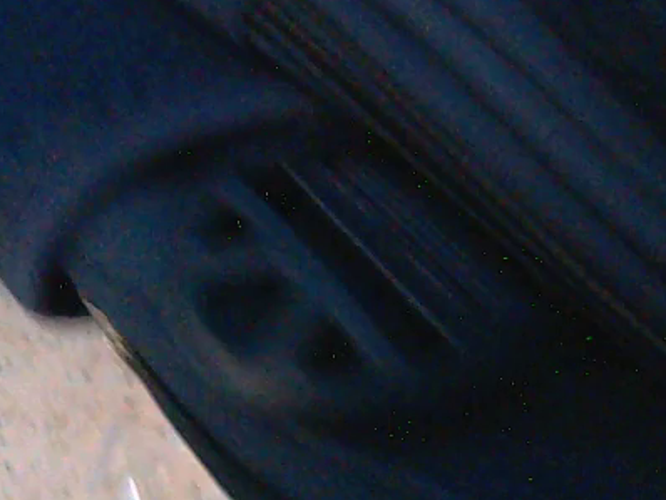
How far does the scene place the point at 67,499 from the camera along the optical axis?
17.0cm

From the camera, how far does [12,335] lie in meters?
0.19

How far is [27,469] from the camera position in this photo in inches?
6.98

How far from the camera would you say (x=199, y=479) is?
0.16 metres

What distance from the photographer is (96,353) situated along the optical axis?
0.18 meters

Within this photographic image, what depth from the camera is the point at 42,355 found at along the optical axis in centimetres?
18.6

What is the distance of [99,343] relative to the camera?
0.18 metres
